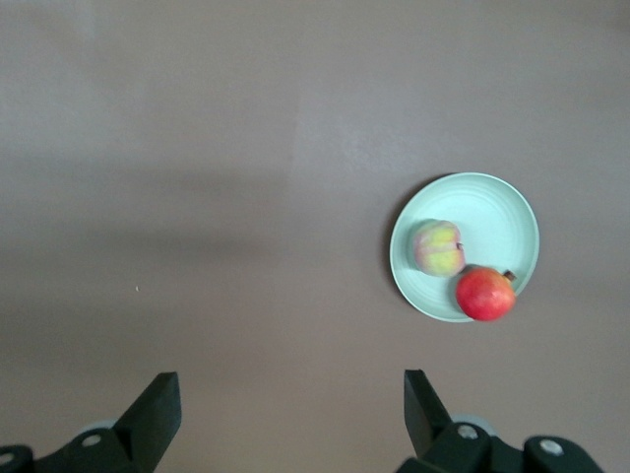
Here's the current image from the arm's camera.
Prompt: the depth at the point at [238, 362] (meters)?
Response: 0.598 meters

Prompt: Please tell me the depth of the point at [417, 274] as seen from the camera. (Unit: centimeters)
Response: 58.4 centimeters

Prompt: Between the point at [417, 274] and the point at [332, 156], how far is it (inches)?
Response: 8.7 inches

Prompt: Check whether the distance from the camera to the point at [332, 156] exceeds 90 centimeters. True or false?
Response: false

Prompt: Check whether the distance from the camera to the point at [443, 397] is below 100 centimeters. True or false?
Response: true

